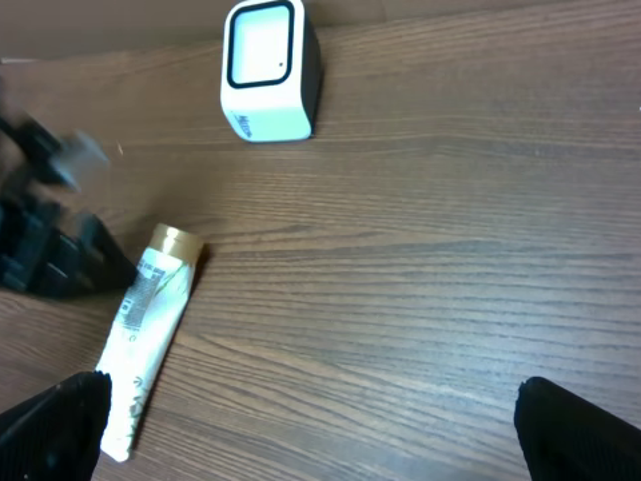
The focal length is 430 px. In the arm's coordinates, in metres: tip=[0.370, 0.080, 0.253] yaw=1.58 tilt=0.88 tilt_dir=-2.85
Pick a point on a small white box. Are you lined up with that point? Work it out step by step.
Small white box: at (270, 59)
Spot straight below the gripper: (423, 415)
Offset right in the picture ≈ -0.111 m
Offset up in the picture ≈ 0.320 m
Picture right, in the arm's axes = (cos(yaw), sin(yaw)) = (cos(1.58), sin(1.58)) = (-0.009, 1.000)
Picture up, in the arm's axes = (-sin(yaw), cos(yaw)) = (-1.000, -0.009)
Move = offset right × picture right + offset up × picture up = -0.111 × (-0.009, 1.000) + 0.320 × (-1.000, -0.009) = (-0.319, -0.114) m
Goal = tip + move = (0.370, 0.080) + (-0.319, -0.114) = (0.051, -0.034) m
Length of the move = √((-0.319)² + (-0.114)²) = 0.339 m
Lined up (within 0.02 m)? 0.339 ≥ 0.02, so no
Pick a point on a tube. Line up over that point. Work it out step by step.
Tube: at (158, 294)
Spot straight below the gripper: (423, 415)
Offset right in the picture ≈ -0.233 m
Offset up in the picture ≈ 0.104 m
Picture right, in the arm's axes = (cos(yaw), sin(yaw)) = (cos(1.58), sin(1.58)) = (-0.009, 1.000)
Picture up, in the arm's axes = (-sin(yaw), cos(yaw)) = (-1.000, -0.009)
Move = offset right × picture right + offset up × picture up = -0.233 × (-0.009, 1.000) + 0.104 × (-1.000, -0.009) = (-0.102, -0.234) m
Goal = tip + move = (0.370, 0.080) + (-0.102, -0.234) = (0.268, -0.154) m
Length of the move = √((-0.102)² + (-0.234)²) = 0.255 m
Already lined up (within 0.02 m)? 0.255 ≥ 0.02, so no
